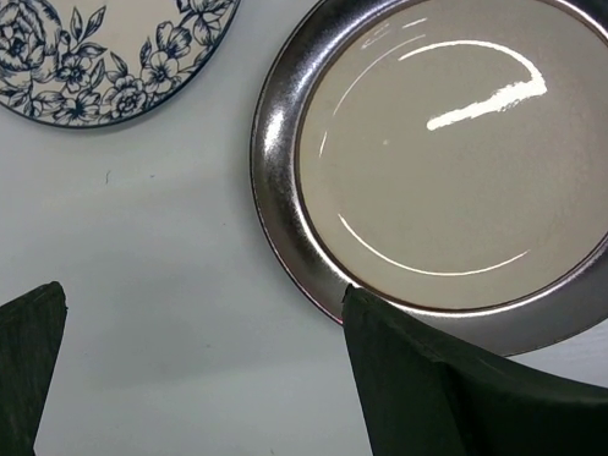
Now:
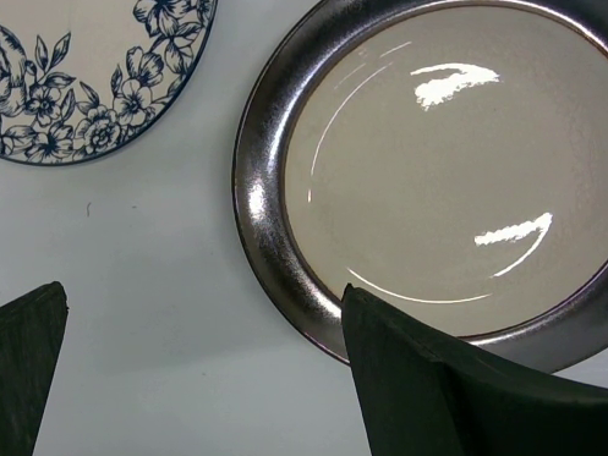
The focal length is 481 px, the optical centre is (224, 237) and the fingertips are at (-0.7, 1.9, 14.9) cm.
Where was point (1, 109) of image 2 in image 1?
[33, 75]
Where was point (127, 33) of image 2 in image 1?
[159, 9]
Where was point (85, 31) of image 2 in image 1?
[119, 5]
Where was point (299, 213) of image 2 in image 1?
[312, 184]
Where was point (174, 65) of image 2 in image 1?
[201, 38]
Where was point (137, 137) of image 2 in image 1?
[162, 103]
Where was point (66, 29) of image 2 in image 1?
[102, 3]
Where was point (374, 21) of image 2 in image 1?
[391, 2]
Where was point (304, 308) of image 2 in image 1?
[312, 271]
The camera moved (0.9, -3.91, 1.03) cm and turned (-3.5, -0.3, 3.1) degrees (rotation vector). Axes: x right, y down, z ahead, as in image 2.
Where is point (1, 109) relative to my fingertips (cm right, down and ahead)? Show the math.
Same point in image 1: (33, 75)
Lens distortion: small
Without the rotation = (33, 75) rotated by (3.5, 0.3, -3.1) degrees = (22, 53)
Shift in y = 53 - 109 = -56 px
Pixels from centre = 53 - 237 = -184 px
Depth = (focal length × move down - pixels from centre × move ahead) / shift = (481 × (-3.91) - (-184) × 1.03) / (-56) = (-1880.71 - (-189.52)) / (-56) = -1691.19 / (-56) = 30.2 cm
Right of the camera = (x - centre x) × depth / focal length = (1 - 224) × 30.2 / 481 = -14.0 cm
Down from the camera = (y - centre y) × depth / focal length = (109 - 237) × 30.2 / 481 = -8.0 cm
From the fingertips = (right, down, depth) - fingertips = (-14.0, -8.0, 30.2) - (-0.7, 1.9, 14.9) = (-13.3, -9.9, 15.3) cm
Between the fingers? no
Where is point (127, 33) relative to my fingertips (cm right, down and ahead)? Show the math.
Same point in image 1: (159, 9)
Lens distortion: small
Without the rotation = (159, 9) rotated by (3.5, 0.3, -3.1) degrees = (146, -24)
Shift in y = -24 - 33 = -57 px
Pixels from centre = -24 - 237 = -261 px
Depth = (focal length × move down - pixels from centre × move ahead) / shift = (481 × (-3.91) - (-261) × 1.03) / (-57) = (-1880.71 - (-268.83)) / (-57) = -1611.88 / (-57) = 28.3 cm
Right of the camera = (x - centre x) × depth / focal length = (127 - 224) × 28.3 / 481 = -5.7 cm
Down from the camera = (y - centre y) × depth / focal length = (33 - 237) × 28.3 / 481 = -12.0 cm
From the fingertips = (right, down, depth) - fingertips = (-5.7, -12.0, 28.3) - (-0.7, 1.9, 14.9) = (-5.0, -13.9, 13.4) cm
Between the fingers? no
